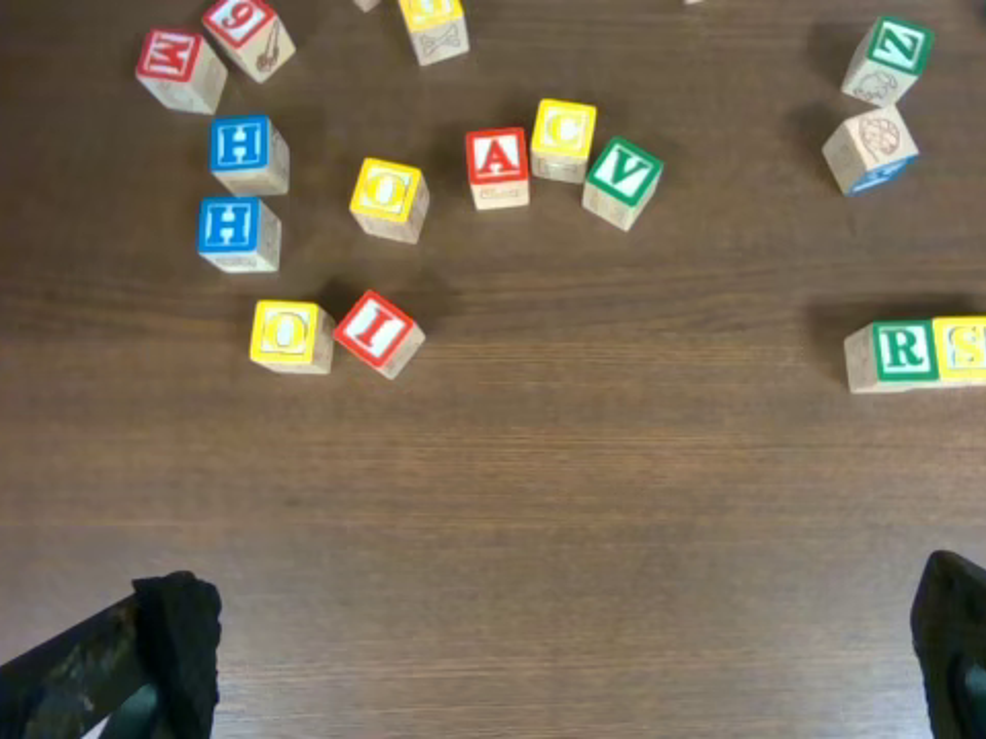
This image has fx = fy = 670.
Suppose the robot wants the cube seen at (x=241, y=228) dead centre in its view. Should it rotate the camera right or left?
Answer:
Left.
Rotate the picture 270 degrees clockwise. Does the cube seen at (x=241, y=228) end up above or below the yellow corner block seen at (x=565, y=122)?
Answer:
Below.
